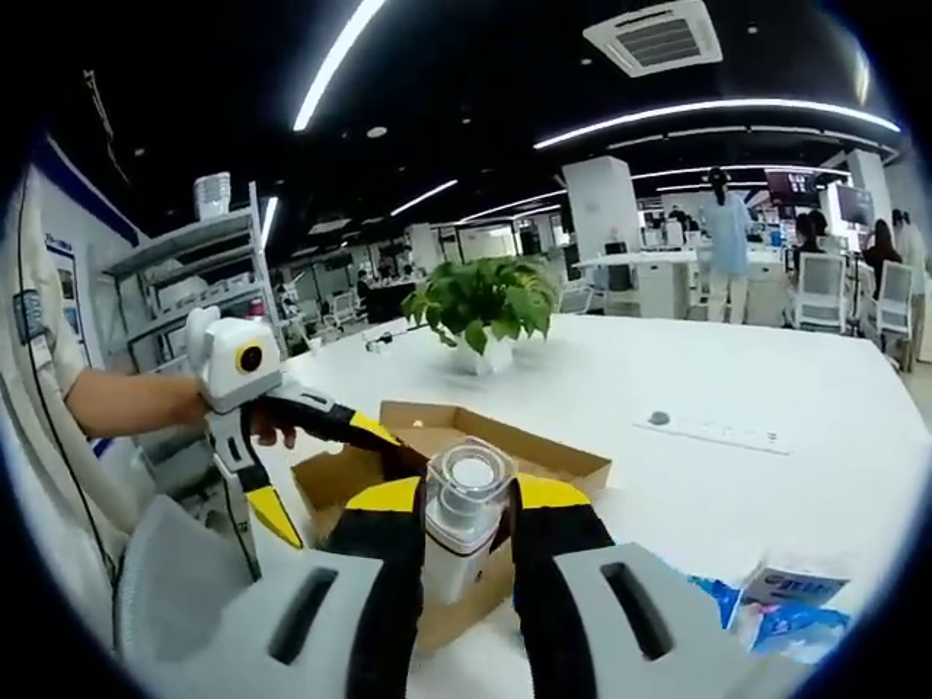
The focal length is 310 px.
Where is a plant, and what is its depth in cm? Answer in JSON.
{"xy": [503, 294], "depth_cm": 68.4}
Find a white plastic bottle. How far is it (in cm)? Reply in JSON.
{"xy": [471, 474], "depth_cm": 10.1}
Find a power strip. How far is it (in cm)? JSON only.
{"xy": [709, 430], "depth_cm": 35.3}
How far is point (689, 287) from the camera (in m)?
2.651
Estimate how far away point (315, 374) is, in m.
1.092
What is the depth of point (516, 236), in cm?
575.7
